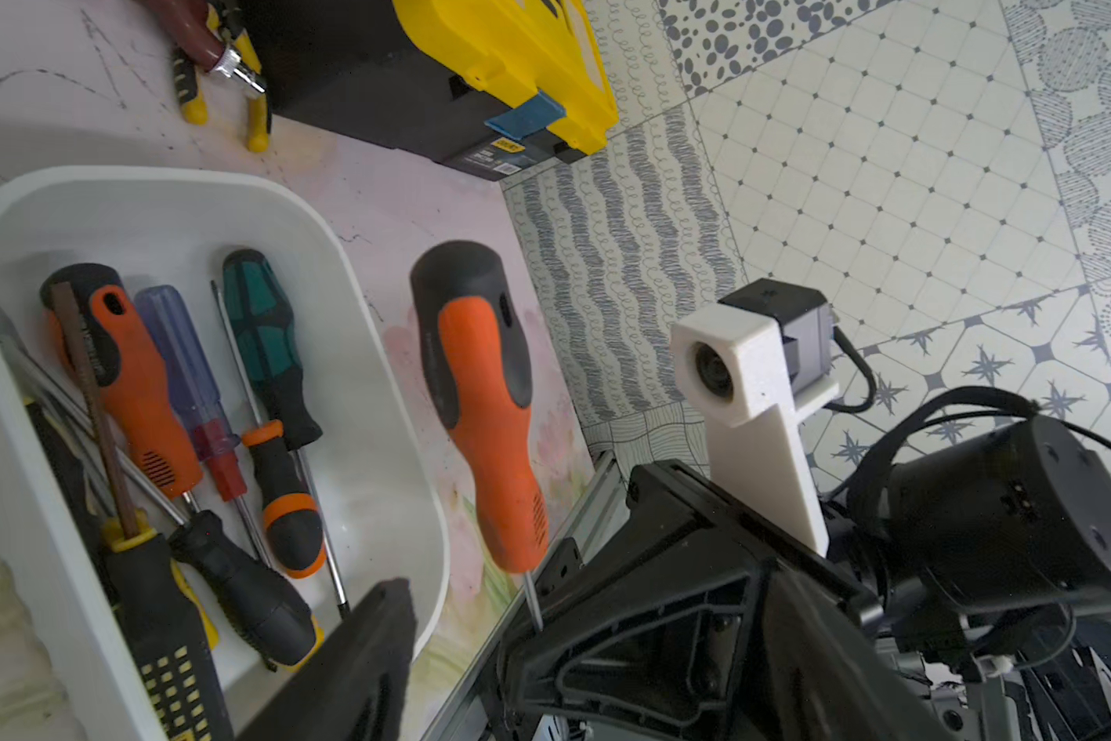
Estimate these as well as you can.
Scanning upward from the bottom edge of the image, which of the yellow lid or the handle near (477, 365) do you hit last?
the yellow lid

Comparing closeness to the camera, which of these claims is a mistake: the handle is nearer or the yellow lid is nearer?
the yellow lid is nearer

A curtain is lowered over the photo from its top edge. Which of the handle or the yellow lid gets covered first?
the yellow lid

If depth is the z coordinate along the optical axis, pointing away from the lens, is the depth of the yellow lid higher than that of the handle?
yes

If every pixel's y were replaced by height minus y, which side would the white storage box near (158, 221) land on, left or right?
left

